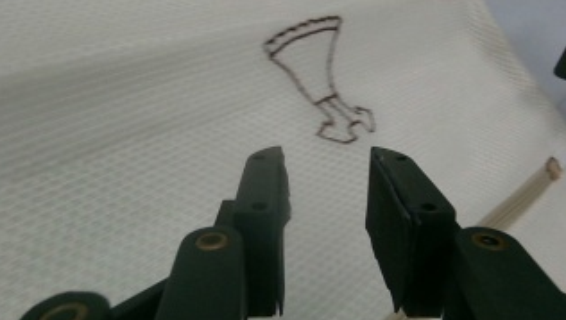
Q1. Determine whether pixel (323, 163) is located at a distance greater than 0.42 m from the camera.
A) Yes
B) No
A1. B

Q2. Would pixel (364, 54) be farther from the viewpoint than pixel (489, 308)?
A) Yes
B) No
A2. A

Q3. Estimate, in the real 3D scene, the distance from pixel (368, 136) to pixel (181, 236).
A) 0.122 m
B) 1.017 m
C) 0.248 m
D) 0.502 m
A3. A

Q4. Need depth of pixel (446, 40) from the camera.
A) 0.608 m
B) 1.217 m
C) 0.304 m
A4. C

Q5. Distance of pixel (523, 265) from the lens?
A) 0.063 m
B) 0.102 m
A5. A

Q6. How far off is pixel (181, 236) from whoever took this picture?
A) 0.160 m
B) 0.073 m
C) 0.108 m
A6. A

